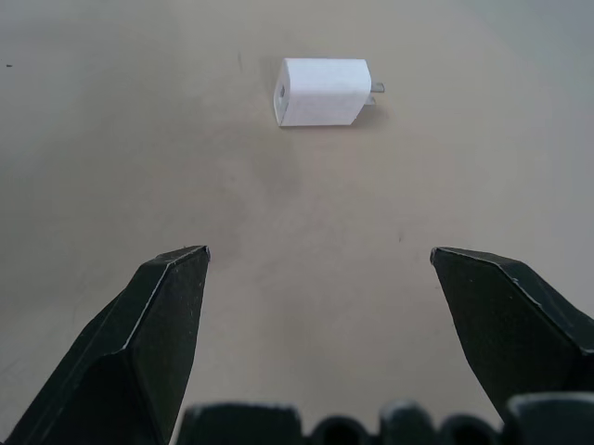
**depth from camera for the point at column 360, row 223
Give it in inches. Return JSON.**
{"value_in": 8.3}

**Give me the depth of the point at column 277, row 240. Give it in inches. Return JSON.**
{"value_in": 7.7}

**I need the depth offset of the point at column 273, row 174 relative to the point at column 535, row 286, please. Give it in inches. Return JSON.**
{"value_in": 5.5}

**At what distance from the camera does the point at column 496, row 297 appear? Give it in inches. Return JSON.**
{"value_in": 2.9}

**Which is the more faraway one, the point at column 339, row 126 or the point at column 325, row 61? Return JSON.**
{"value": "point at column 339, row 126"}

